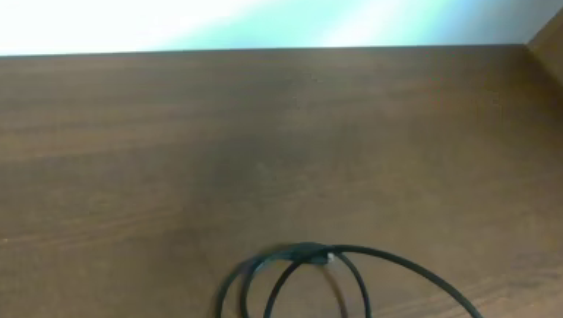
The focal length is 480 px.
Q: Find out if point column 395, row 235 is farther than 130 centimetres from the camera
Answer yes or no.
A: No
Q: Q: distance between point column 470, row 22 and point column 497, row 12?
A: About 5.6 centimetres
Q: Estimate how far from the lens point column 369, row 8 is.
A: About 72.5 centimetres
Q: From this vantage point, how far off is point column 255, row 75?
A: About 64.9 centimetres
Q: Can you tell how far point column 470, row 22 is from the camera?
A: About 87.2 centimetres
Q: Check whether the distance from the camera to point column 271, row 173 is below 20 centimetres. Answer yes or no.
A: No
